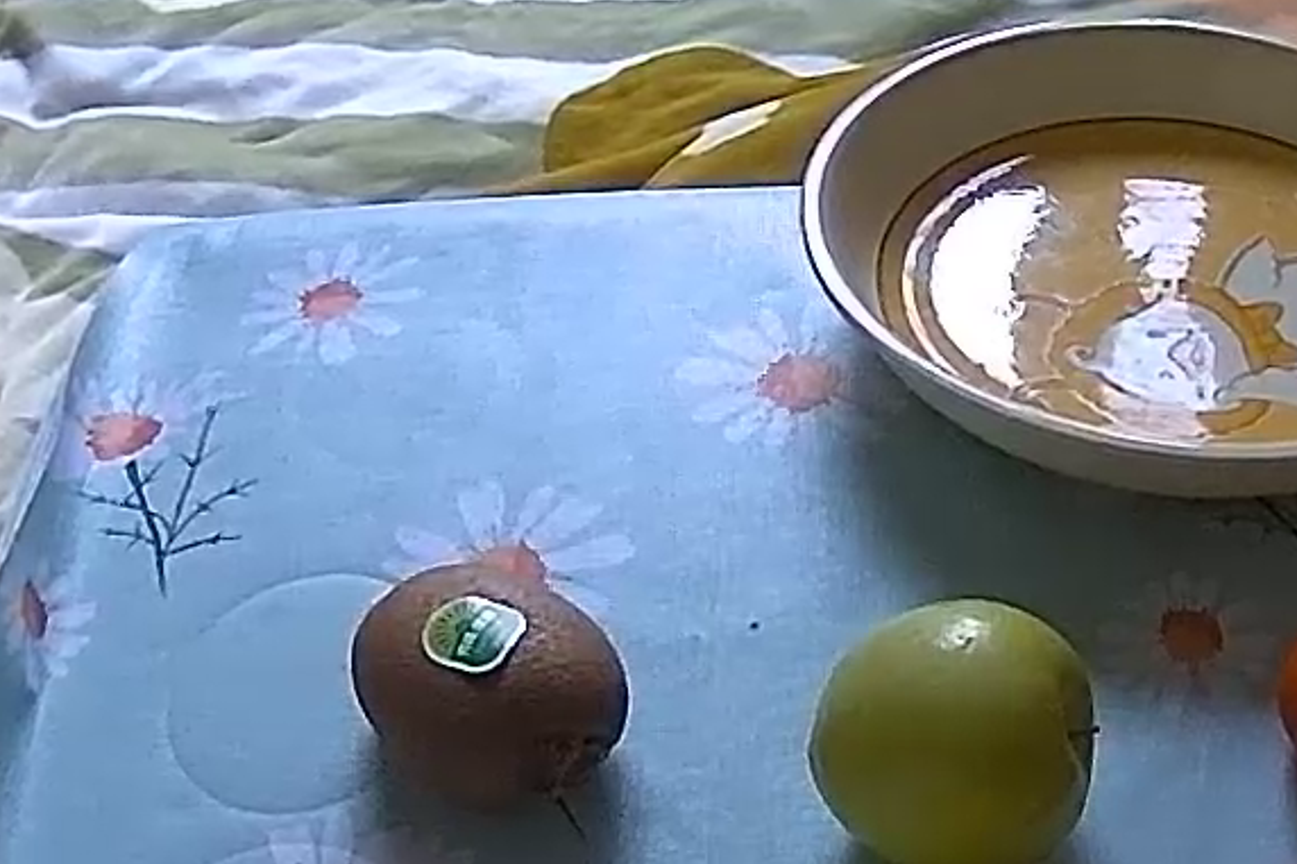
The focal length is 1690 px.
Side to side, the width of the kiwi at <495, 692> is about 5.9 cm.
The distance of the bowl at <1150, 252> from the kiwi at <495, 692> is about 23.1 cm.
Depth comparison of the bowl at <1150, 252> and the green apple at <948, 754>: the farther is the bowl.
